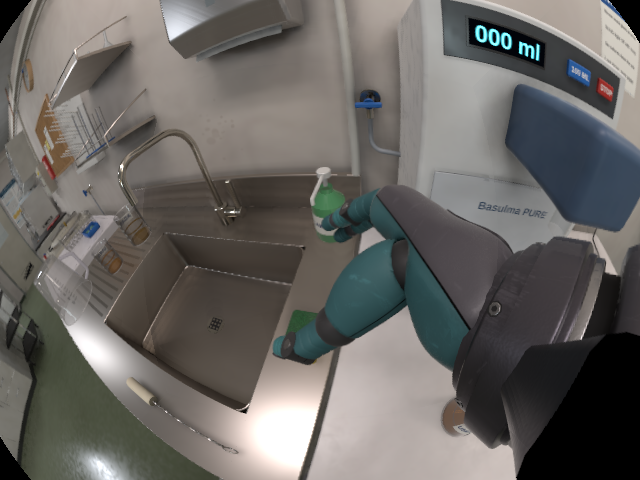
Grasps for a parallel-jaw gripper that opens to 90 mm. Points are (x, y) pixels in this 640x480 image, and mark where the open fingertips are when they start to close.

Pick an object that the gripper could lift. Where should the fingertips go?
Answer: [[133, 395], [156, 388]]

